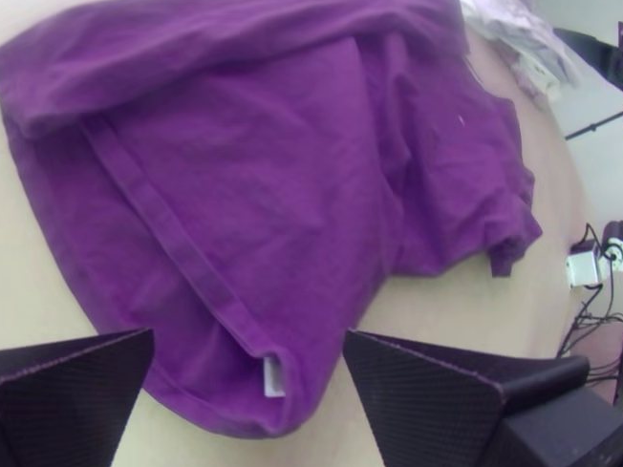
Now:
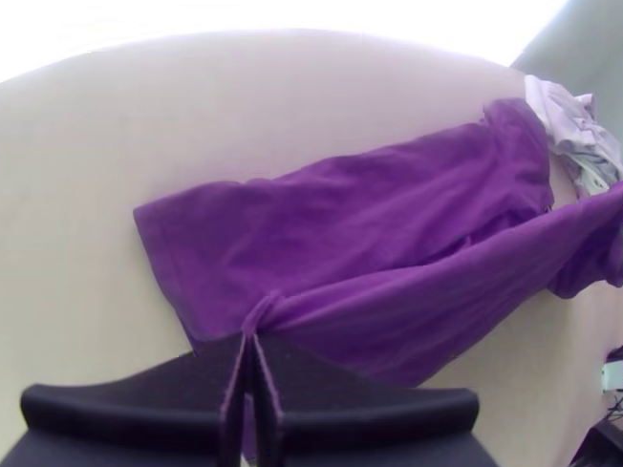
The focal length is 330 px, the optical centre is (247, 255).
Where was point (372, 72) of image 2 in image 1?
out of view
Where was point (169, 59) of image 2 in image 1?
out of view
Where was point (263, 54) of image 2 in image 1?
out of view
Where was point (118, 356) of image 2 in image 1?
out of view
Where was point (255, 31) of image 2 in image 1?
out of view
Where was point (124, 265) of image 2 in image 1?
out of view
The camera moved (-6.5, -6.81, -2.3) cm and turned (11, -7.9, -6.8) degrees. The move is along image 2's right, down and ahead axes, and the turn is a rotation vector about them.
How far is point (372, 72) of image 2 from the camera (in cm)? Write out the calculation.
Match in image 1: out of view, so can't triangulate
Estimated depth: about 35.5 cm
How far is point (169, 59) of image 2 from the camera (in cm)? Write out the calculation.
Match in image 1: out of view, so can't triangulate
Estimated depth: about 31.0 cm
